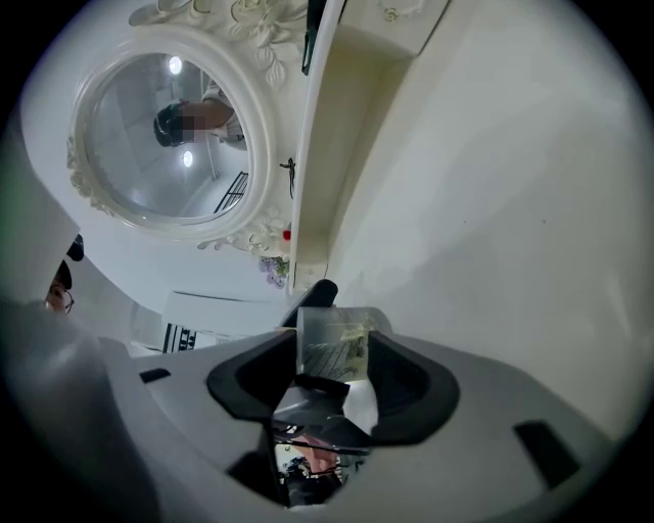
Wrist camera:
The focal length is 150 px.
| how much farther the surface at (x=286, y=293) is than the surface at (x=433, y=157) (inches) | 33.7 |
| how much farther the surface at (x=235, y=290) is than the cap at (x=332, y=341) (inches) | 31.5 |
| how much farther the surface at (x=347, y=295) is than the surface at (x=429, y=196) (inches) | 5.9 |
